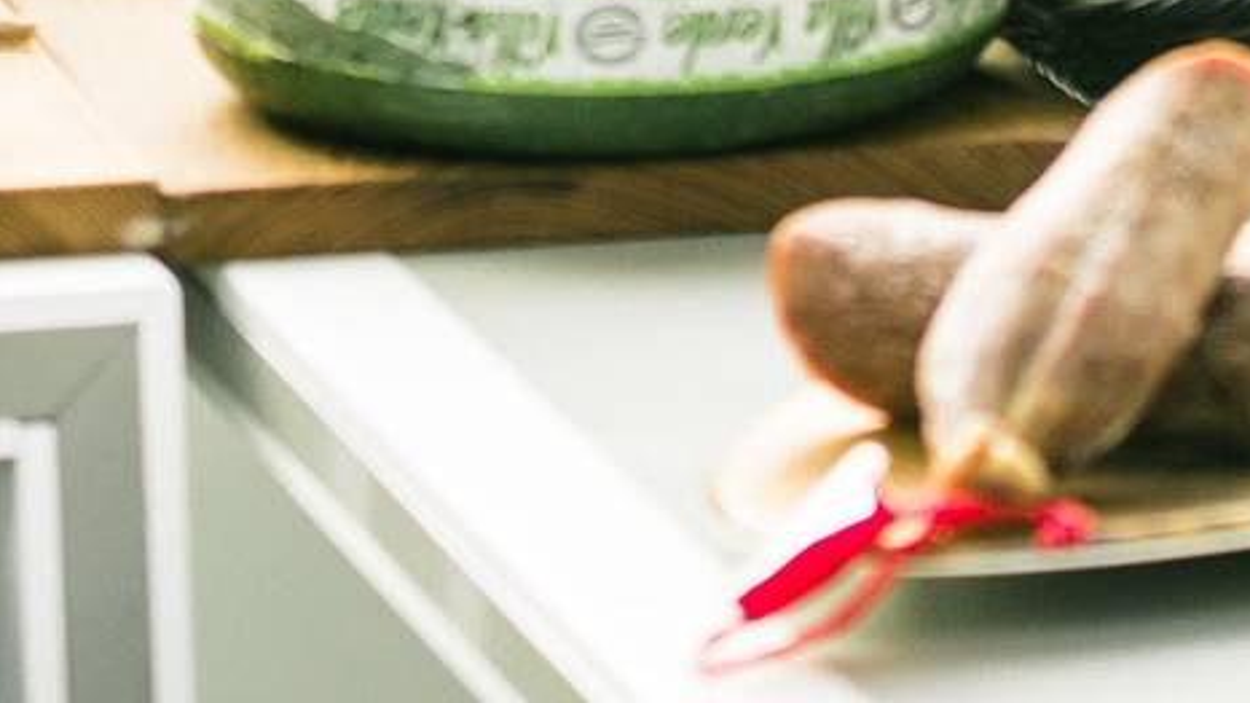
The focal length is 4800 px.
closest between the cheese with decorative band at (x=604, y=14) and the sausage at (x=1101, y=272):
the sausage
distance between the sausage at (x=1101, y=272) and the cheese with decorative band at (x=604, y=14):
0.25 metres
